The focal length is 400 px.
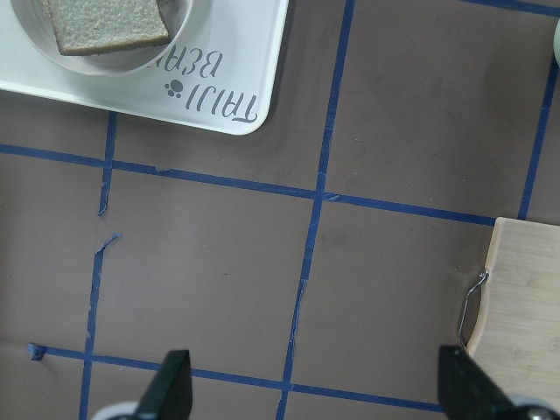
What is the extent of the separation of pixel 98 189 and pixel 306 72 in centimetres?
27.3

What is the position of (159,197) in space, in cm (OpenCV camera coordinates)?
(-14.5, -1.2, 46.9)

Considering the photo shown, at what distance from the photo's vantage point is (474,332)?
0.475 meters

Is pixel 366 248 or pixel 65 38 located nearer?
pixel 65 38

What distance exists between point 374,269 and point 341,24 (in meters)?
0.281

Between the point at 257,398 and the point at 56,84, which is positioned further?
the point at 257,398

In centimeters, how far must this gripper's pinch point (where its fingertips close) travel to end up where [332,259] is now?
32.3

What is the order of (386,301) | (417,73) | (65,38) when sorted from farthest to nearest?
(386,301) > (417,73) > (65,38)

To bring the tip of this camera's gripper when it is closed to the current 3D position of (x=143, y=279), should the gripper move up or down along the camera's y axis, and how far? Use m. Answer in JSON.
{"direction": "down", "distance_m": 0.026}

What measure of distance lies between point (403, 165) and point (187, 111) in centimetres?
25.4

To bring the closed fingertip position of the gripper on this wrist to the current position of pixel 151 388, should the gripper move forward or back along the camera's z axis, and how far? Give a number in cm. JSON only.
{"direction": "back", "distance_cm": 4.1}

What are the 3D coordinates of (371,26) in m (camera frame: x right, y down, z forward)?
(0.095, -0.199, 0.446)

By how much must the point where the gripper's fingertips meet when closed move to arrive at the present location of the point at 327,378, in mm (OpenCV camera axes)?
(42, 151, 339)

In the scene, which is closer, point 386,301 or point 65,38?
point 65,38

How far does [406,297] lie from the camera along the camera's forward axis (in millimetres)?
483

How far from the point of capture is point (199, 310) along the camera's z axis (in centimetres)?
48.8

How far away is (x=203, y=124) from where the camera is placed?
455 mm

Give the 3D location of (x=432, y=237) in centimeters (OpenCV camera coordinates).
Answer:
(17.3, 3.5, 47.4)

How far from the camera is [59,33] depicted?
0.392 meters

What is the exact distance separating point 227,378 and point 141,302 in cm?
14.2

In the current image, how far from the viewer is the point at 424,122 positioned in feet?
1.504

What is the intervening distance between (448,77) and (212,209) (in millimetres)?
307

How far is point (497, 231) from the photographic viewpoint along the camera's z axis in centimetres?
46.1

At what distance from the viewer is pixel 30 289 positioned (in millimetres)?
485

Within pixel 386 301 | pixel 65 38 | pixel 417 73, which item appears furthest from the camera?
pixel 386 301

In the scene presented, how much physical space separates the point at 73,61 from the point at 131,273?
0.248m

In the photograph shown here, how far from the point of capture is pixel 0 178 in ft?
1.533
